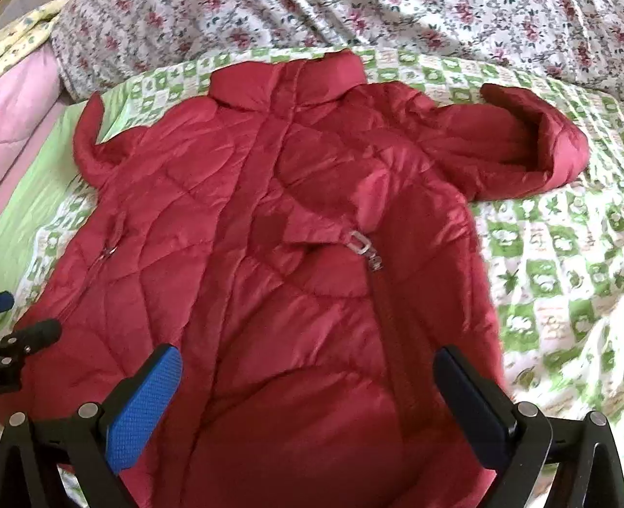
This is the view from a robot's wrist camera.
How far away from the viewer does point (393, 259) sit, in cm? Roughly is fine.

23 cm.

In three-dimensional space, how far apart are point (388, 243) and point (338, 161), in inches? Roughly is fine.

They're about 5 in apart.

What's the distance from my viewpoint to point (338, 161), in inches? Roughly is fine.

12 in, roughly.

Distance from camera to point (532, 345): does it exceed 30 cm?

No.

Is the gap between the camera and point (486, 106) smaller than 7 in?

No.

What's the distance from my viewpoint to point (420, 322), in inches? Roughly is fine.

That's 7 in.

